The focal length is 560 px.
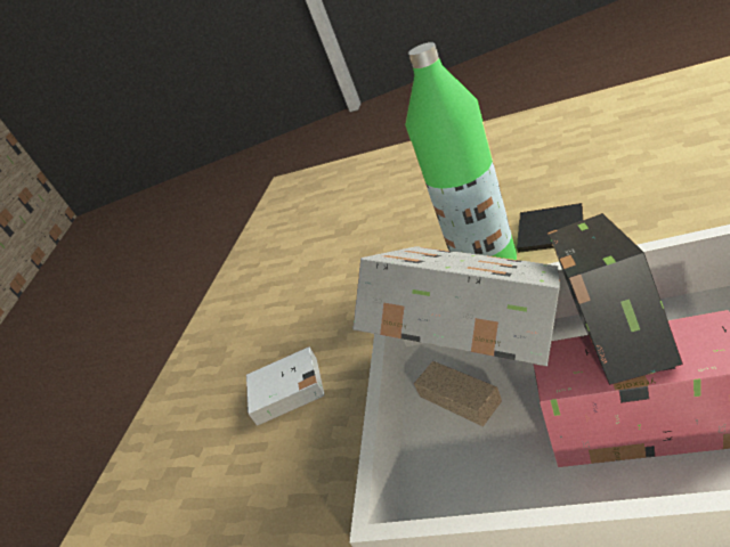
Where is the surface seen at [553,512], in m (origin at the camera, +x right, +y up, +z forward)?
(0.140, -0.178, 0.415)

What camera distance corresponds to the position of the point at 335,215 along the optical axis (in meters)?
1.064

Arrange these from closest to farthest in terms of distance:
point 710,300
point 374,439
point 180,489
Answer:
1. point 374,439
2. point 710,300
3. point 180,489

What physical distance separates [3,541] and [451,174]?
196.7 centimetres

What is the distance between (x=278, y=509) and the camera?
0.594m

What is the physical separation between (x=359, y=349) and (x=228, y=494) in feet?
0.782

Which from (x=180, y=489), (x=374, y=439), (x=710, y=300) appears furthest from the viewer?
(x=180, y=489)

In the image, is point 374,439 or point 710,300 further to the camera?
point 710,300

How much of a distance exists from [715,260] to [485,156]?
0.890ft

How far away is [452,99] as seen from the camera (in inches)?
24.66

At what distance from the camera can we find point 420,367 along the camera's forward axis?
677 mm

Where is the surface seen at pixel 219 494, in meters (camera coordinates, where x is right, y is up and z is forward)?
(-0.167, -0.253, 0.640)

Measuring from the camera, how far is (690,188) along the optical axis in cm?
75.9

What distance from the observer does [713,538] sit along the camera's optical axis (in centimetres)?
39.8

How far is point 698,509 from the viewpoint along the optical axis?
1.251 feet

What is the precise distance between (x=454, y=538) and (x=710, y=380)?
23.1 cm

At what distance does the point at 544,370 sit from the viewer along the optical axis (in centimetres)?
48.6

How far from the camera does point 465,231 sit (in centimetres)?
71.3

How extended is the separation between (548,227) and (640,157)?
20.9 cm

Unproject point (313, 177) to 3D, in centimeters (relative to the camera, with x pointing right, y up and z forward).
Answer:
(-11.6, 21.5, 124.6)

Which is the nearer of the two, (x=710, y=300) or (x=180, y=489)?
(x=710, y=300)

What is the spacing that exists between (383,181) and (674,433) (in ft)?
2.438
